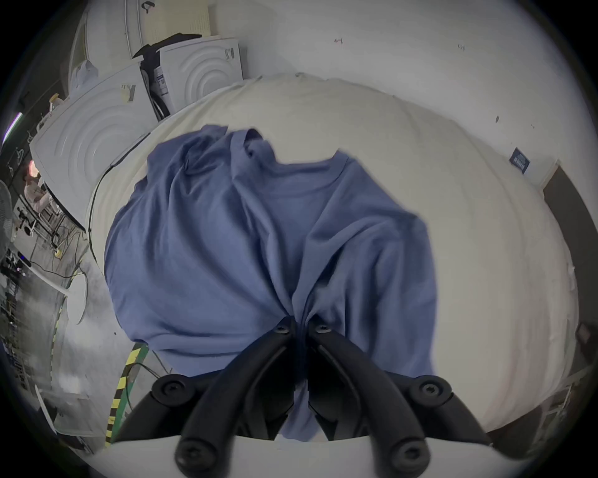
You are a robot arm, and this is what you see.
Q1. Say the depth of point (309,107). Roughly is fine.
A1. It's about 0.43 m away.

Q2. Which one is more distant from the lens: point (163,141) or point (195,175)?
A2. My answer is point (163,141).

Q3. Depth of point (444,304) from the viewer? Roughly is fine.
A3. I'd estimate 0.16 m.

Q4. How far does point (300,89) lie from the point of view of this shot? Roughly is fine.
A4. 0.57 m from the camera.

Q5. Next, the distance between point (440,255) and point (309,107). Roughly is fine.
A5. My estimate is 0.51 m.

